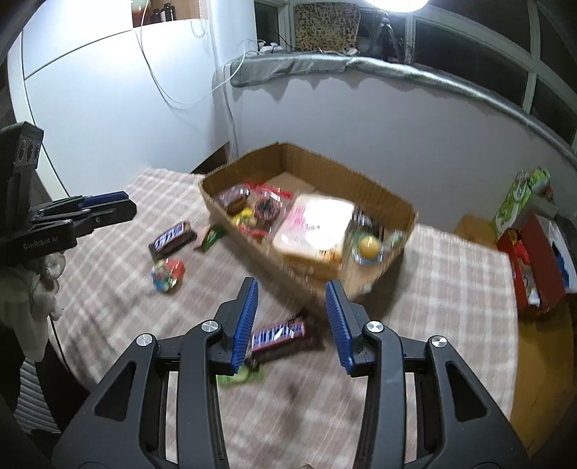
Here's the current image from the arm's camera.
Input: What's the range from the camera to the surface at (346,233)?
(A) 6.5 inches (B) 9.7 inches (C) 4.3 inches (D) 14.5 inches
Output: (B)
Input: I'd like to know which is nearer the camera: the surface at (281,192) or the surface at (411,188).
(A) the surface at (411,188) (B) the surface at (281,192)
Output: (B)
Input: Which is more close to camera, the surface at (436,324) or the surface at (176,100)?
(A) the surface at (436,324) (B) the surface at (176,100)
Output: (A)
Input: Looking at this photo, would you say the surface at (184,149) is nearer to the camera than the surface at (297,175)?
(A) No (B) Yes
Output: (A)
